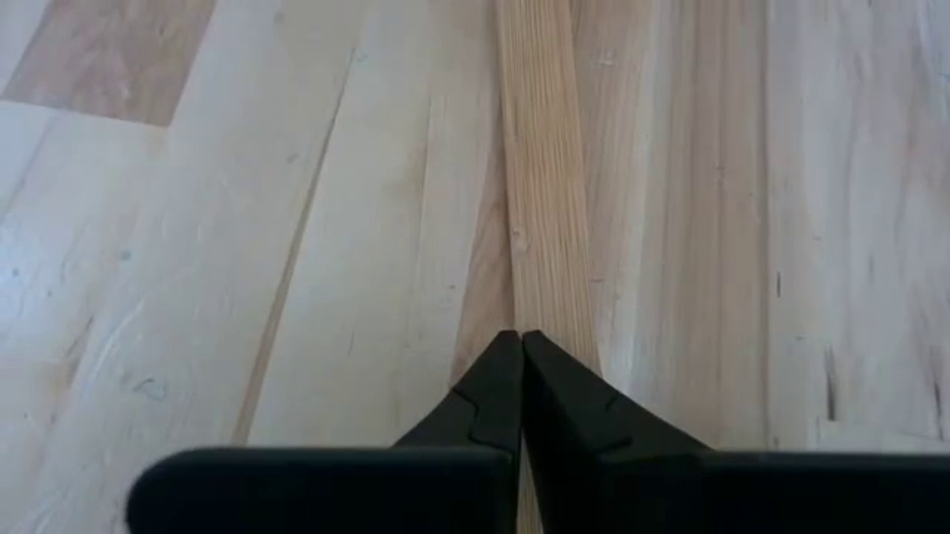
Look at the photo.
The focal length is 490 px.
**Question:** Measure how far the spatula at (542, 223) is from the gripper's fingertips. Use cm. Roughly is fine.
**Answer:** approximately 3cm

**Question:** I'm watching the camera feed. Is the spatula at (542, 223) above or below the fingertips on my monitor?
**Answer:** above

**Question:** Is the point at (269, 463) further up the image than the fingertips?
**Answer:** no

